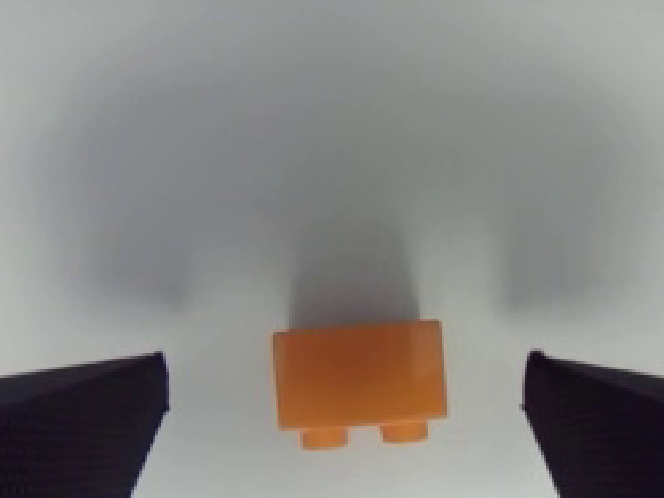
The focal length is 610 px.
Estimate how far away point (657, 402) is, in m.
0.065
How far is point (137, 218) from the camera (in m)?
0.147
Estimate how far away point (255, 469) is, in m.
0.136
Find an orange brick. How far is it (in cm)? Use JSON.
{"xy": [357, 373], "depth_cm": 11.0}
